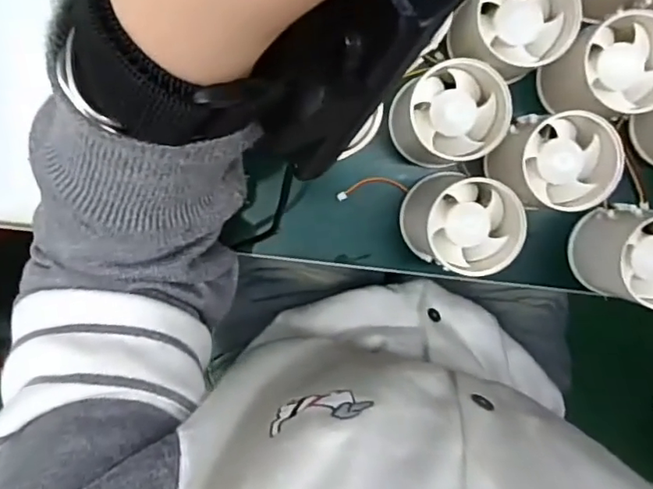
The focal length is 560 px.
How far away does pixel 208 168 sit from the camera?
21.8cm

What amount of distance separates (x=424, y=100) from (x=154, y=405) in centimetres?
20.3

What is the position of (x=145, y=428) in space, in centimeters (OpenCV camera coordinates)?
(-7.2, 7.2, 22.0)

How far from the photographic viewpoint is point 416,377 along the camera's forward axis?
0.325 metres

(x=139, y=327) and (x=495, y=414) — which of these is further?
(x=495, y=414)

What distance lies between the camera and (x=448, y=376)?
1.148ft

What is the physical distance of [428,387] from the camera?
32.1 centimetres

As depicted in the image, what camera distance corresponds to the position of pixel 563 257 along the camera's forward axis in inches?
14.26

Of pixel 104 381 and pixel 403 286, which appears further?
pixel 403 286

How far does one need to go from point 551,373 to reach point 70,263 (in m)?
0.455

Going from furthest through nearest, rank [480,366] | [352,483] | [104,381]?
1. [480,366]
2. [352,483]
3. [104,381]

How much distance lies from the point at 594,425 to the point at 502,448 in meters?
1.114

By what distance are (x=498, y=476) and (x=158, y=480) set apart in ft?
0.520

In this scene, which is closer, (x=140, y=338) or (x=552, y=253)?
(x=140, y=338)

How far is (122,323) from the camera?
0.232 m

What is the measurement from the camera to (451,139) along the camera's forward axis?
0.305m

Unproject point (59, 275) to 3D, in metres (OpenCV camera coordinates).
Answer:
(-0.119, 0.014, 0.242)

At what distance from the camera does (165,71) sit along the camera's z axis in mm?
122

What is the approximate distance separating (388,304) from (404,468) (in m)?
0.236

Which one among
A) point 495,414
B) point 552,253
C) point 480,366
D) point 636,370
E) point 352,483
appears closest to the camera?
point 352,483

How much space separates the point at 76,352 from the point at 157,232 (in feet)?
0.189

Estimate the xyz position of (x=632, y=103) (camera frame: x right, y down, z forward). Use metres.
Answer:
(0.160, -0.076, 0.314)

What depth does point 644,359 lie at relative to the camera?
1.200m
